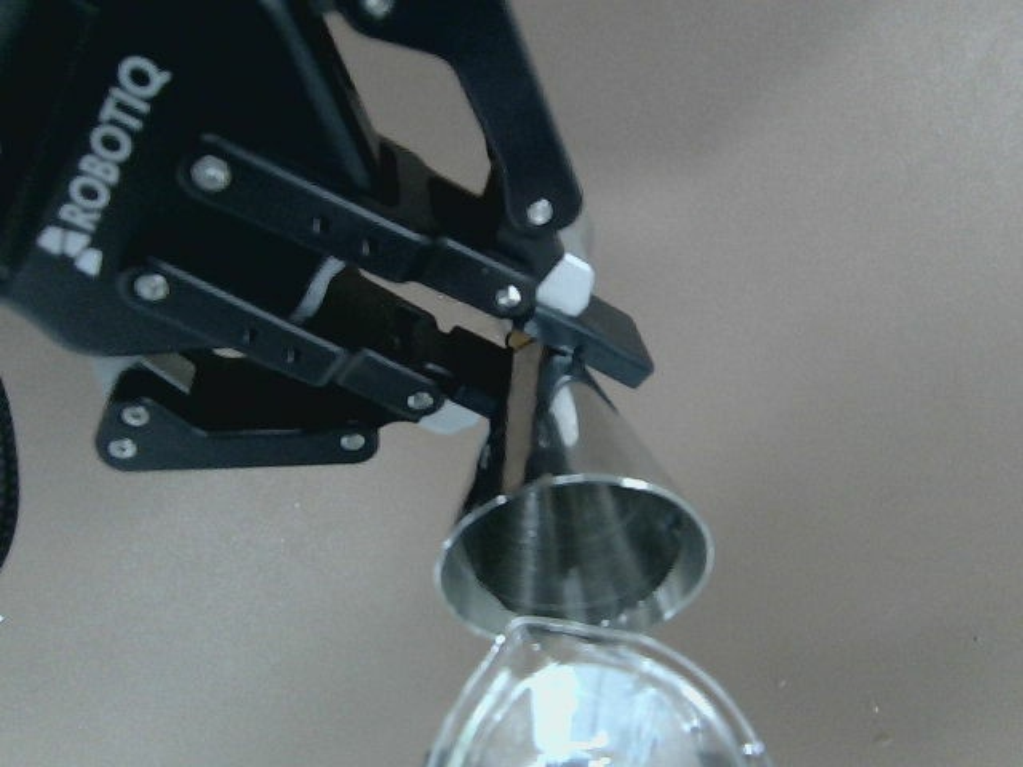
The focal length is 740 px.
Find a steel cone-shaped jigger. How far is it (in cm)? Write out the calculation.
Position in the image: (573, 531)
Endpoints: (477, 475), (709, 562)
Size in the image = √((709 − 477)² + (562 − 475)²) = 248 px
Actual size ≈ 4.2 cm
Distance from the camera = focal length × actual size / size in the image = 740 × 4.2 / 248 = 12.5 cm
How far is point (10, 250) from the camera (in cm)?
11.9
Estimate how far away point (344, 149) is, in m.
0.116
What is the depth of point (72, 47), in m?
0.101
